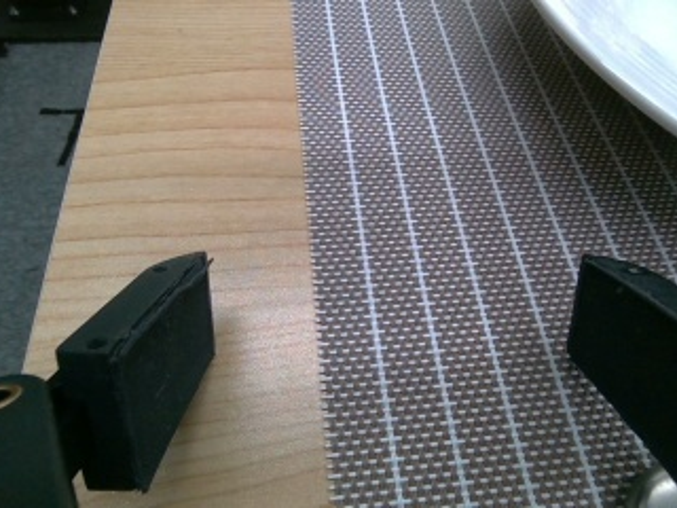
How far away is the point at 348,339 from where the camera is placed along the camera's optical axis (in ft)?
0.338

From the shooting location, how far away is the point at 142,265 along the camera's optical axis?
111 millimetres

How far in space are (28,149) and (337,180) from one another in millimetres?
1101

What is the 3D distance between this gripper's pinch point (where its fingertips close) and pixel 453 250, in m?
0.018

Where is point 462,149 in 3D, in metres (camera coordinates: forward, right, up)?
(0.131, 0.036, 0.030)

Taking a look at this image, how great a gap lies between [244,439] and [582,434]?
70mm

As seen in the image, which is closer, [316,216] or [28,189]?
[316,216]

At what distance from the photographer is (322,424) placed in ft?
0.309

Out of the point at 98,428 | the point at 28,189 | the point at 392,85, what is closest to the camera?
the point at 98,428

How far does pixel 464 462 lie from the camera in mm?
91

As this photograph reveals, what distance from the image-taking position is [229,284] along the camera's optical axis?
109mm

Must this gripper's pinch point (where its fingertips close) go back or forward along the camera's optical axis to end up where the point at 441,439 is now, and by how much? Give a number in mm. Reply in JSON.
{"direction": "back", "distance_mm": 21}

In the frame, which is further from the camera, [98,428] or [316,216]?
[316,216]

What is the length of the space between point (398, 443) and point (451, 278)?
0.040 m

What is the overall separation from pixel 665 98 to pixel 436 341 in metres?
0.069

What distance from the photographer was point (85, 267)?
0.111 metres

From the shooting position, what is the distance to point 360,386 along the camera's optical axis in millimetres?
98

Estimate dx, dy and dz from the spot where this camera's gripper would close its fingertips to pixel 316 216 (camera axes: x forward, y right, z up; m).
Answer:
(0.006, -0.018, 0.017)

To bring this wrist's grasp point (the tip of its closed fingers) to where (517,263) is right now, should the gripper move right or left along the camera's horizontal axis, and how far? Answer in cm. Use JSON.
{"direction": "right", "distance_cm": 3.2}

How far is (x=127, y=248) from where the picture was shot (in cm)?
11.4

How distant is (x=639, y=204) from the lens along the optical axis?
12.2 cm

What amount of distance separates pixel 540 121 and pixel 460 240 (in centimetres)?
5.2

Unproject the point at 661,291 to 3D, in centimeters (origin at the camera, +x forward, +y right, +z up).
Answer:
(7.2, 5.2, -0.6)

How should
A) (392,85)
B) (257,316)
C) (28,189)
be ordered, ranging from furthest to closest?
1. (28,189)
2. (392,85)
3. (257,316)

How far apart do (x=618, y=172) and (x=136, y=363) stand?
13.1 cm

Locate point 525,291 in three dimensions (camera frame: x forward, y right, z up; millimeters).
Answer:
(109, 45, -9)

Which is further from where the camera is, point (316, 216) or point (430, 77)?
point (430, 77)
